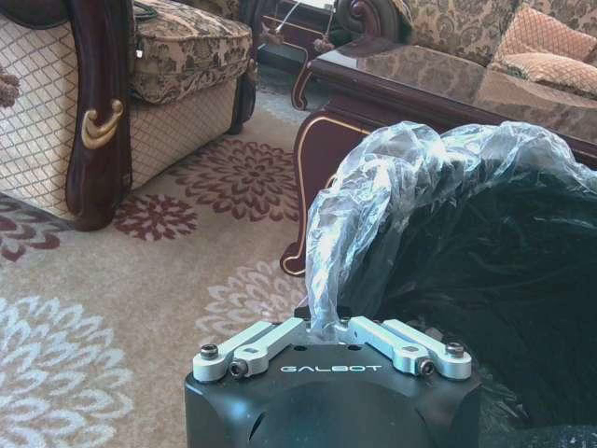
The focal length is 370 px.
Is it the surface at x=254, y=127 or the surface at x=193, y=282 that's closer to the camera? the surface at x=193, y=282
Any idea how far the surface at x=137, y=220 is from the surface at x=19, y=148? 11.7 inches
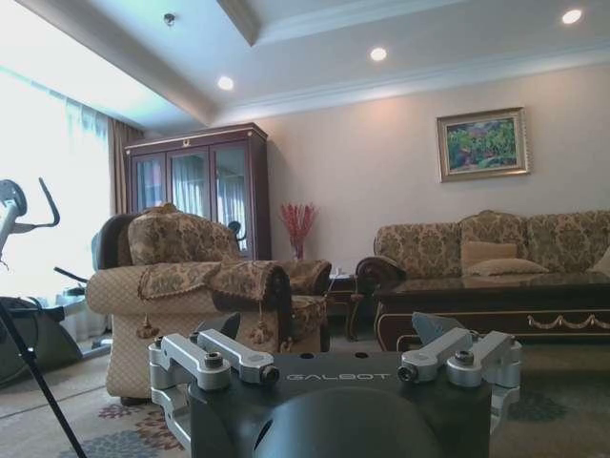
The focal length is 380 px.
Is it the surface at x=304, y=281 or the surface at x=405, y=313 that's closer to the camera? the surface at x=405, y=313
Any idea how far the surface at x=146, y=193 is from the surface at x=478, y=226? 131.4 inches
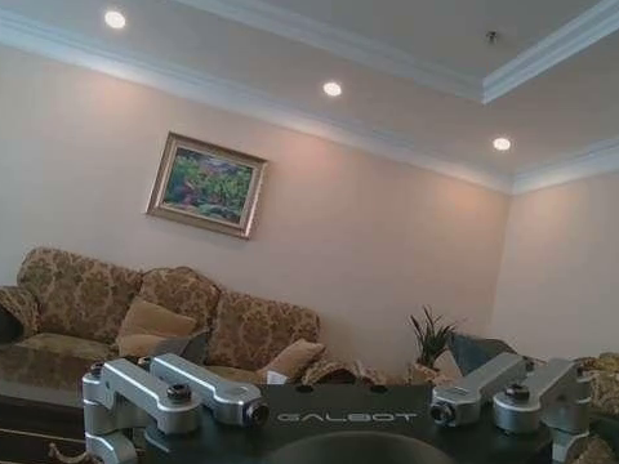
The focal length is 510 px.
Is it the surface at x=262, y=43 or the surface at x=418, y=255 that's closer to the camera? the surface at x=262, y=43
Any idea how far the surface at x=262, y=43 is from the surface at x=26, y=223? 79.6 inches
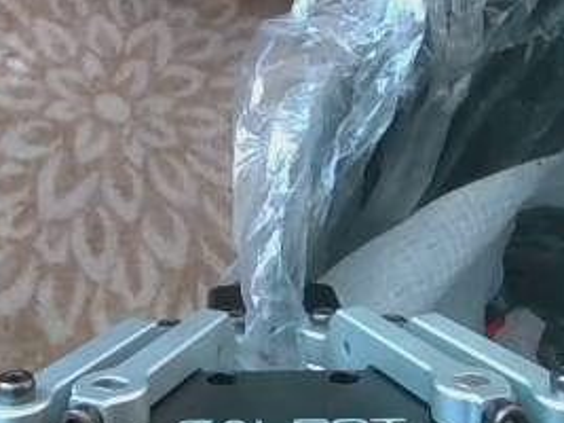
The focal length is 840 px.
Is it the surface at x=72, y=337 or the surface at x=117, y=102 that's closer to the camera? the surface at x=72, y=337
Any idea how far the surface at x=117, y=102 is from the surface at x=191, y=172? 3.5 inches
